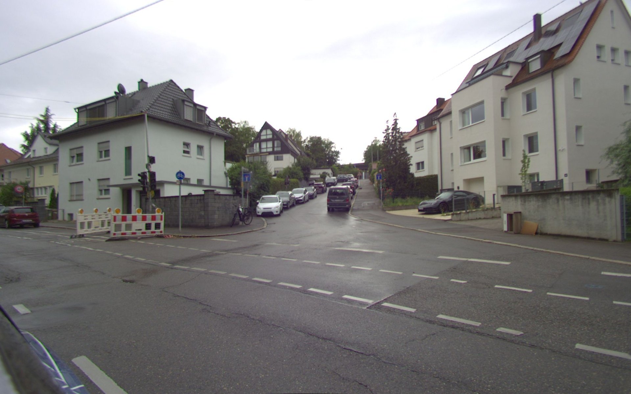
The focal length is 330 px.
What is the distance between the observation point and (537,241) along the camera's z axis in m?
10.1

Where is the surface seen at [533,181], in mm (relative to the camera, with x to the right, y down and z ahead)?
(15906, -1020, 23348)

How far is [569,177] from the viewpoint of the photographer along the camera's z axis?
20.6 metres

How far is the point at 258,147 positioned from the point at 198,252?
61580mm

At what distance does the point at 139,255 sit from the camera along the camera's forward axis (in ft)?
32.7

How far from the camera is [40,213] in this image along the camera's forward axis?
27.6 m

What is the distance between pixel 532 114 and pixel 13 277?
27930mm

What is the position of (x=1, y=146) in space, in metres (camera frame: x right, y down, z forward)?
(-53.09, -8.28, 56.39)

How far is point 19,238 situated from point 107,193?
1080 cm

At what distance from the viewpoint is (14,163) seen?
4901cm

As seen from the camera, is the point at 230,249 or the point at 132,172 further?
the point at 132,172

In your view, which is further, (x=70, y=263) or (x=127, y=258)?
(x=127, y=258)

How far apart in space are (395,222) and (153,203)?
14.2 metres

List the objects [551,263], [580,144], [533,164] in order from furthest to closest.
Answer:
[533,164], [580,144], [551,263]

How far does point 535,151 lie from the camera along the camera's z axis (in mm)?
27019

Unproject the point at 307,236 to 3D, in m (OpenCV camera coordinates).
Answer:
(-0.15, 1.66, 13.83)

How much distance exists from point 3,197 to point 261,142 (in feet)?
136

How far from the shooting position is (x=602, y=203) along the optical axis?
32.6ft

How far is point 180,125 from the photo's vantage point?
25.8 meters

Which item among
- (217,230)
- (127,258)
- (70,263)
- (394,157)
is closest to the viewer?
(70,263)

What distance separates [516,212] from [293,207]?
2217cm

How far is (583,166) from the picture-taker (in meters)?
20.9

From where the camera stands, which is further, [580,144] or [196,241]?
[580,144]
